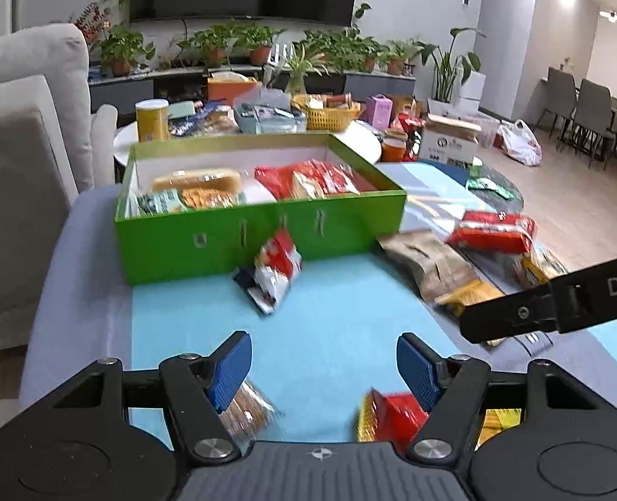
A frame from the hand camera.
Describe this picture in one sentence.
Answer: A black gripper faces a table with a green-sided box containing snack packets, more packets scattered around it, and potted plants and assorted items in the background.
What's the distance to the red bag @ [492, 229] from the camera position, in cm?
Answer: 38.9 cm
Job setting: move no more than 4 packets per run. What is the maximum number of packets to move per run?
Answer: The maximum is 4 packets per run.
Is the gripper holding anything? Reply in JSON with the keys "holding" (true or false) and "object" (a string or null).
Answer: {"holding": false, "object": null}
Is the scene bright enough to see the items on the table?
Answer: Yes, the scene is brightly and evenly lit, and the items on the table are easy to see.
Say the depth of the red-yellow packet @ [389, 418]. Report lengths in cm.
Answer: 19.3 cm
